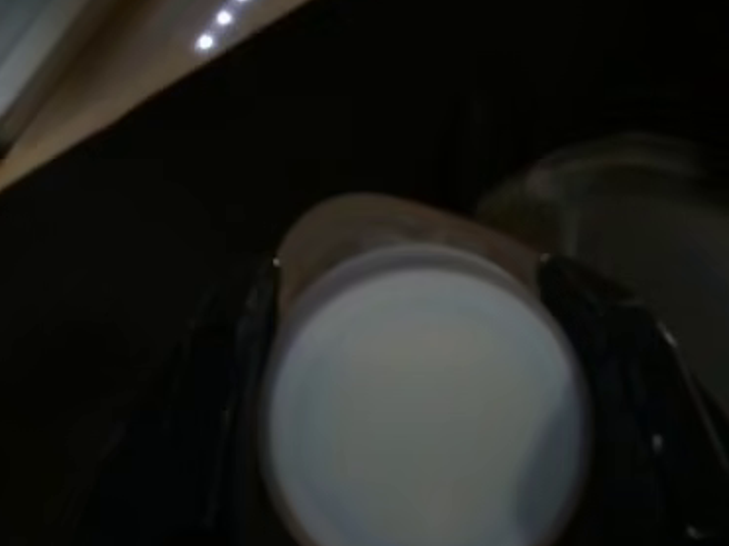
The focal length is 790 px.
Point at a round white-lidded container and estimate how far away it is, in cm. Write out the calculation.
Pixel: (427, 425)
Edge pixels: (260, 422), (588, 422)
Size in the image = 588 - 260 = 328 px
Physical size ~ 3.5 cm
Distance from the camera = focal length * physical size / size in the image = 790 * 3.5 / 328 = 8.4 cm
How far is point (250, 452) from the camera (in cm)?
7.7
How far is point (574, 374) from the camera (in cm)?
8.4
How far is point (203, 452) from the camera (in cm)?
7.1
